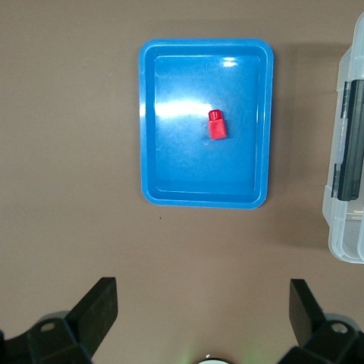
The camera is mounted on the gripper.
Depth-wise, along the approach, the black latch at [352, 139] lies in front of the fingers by 11.0 inches.
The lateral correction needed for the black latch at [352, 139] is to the right.
